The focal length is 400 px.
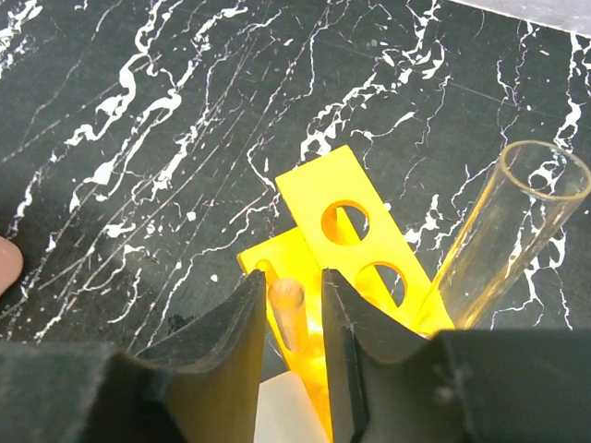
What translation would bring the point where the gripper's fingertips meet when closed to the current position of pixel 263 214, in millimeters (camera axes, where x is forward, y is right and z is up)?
(130, -16, 24)

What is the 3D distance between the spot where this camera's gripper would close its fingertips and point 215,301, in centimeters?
12.6

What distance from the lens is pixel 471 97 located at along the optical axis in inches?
11.77

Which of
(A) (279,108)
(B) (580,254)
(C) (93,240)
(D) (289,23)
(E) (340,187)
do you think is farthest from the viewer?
(D) (289,23)

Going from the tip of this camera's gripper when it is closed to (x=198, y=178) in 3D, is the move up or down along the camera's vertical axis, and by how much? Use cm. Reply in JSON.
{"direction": "up", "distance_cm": 5.0}

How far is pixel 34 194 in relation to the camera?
301mm

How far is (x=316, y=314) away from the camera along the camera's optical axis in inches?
9.33

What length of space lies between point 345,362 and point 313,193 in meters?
0.11

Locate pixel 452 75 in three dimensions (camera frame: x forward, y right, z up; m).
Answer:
(0.307, 0.121, 0.113)

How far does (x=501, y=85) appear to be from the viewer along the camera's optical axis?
0.985 feet

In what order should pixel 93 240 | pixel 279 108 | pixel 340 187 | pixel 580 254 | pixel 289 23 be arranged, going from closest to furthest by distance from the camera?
pixel 340 187
pixel 580 254
pixel 93 240
pixel 279 108
pixel 289 23

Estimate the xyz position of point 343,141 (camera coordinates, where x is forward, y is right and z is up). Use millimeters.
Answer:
(294, 36, 59)

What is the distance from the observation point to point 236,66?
326 mm

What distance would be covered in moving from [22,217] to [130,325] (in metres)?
0.12

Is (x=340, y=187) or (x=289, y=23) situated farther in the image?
(x=289, y=23)

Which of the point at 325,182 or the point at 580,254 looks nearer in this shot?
the point at 325,182

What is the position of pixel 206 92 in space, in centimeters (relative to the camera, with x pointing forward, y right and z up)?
(32.0, -7.1, 10.2)

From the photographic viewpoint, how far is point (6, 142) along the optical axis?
0.32m

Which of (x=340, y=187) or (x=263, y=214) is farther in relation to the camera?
(x=263, y=214)

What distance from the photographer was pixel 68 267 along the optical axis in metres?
0.28

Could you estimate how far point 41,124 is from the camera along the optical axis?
0.32m

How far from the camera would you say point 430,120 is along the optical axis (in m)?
0.29

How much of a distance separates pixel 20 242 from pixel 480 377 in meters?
0.33

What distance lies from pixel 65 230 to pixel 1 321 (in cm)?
7.2

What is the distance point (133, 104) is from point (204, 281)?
0.16 meters

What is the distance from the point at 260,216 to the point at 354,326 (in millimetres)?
197

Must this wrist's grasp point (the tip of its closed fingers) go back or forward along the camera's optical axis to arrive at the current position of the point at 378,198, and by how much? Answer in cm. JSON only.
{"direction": "forward", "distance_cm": 3.1}
